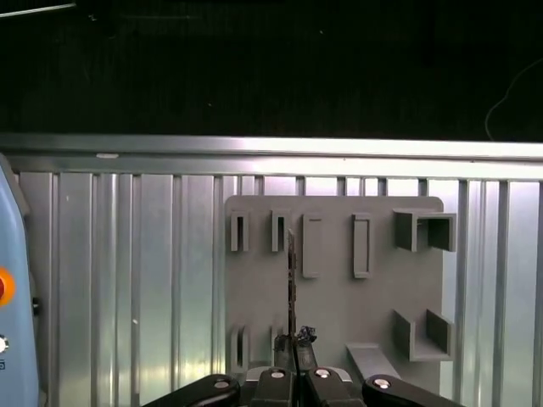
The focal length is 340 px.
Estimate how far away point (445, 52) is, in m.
1.08
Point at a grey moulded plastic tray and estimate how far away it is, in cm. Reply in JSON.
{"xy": [370, 263], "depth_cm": 30.7}
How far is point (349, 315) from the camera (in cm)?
31.9
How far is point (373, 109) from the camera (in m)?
1.08
